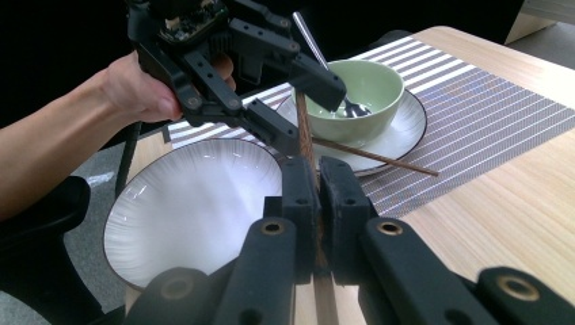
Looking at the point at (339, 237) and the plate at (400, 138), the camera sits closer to the point at (339, 237).
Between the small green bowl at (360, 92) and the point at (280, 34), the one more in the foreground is the point at (280, 34).
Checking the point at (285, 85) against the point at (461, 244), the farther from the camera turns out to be the point at (285, 85).
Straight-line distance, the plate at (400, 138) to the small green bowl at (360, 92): 75 mm.
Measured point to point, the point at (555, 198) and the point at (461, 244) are 102 mm apart.
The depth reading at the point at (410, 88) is 425 mm.
